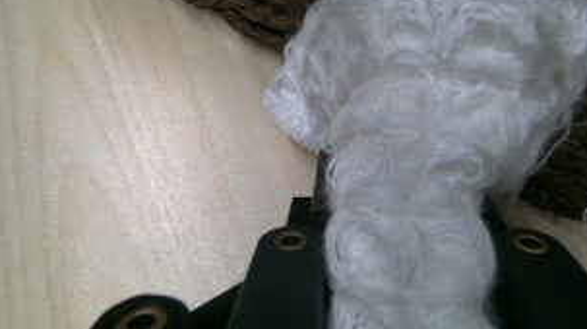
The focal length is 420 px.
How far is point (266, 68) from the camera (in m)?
0.130
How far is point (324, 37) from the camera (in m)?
0.076
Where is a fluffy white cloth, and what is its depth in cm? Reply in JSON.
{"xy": [429, 82], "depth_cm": 6.6}
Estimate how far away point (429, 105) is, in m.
0.066
